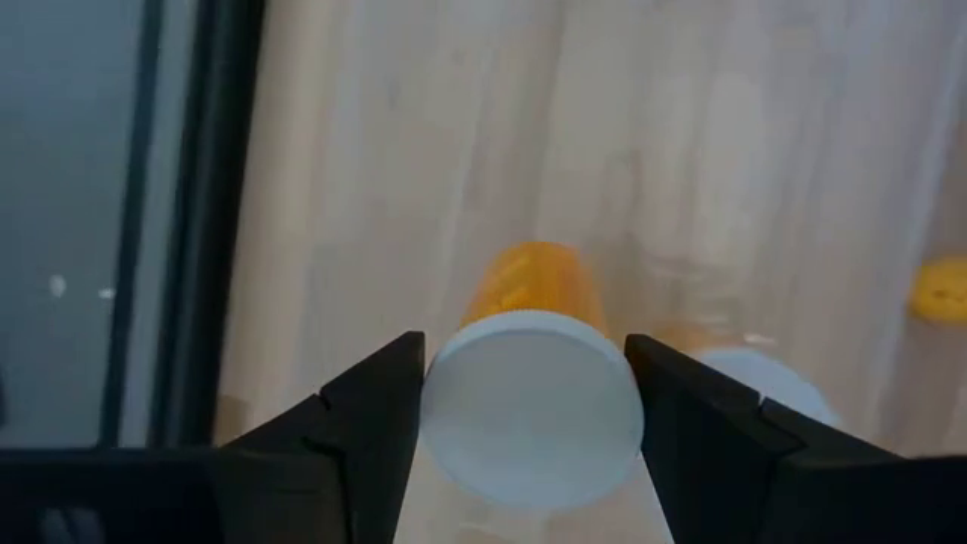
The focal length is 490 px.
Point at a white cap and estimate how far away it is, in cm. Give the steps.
Pixel: (532, 416)
Edge pixels: (422, 409), (641, 409)
Span in pixels = 641 − 422 = 219 px
Actual span ≈ 3.7 cm
Distance = focal length × actual span ÷ span in pixels = 490 × 3.7 ÷ 219 = 8.3 cm
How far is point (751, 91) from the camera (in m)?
0.161
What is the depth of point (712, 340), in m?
0.166
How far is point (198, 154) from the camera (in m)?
0.196
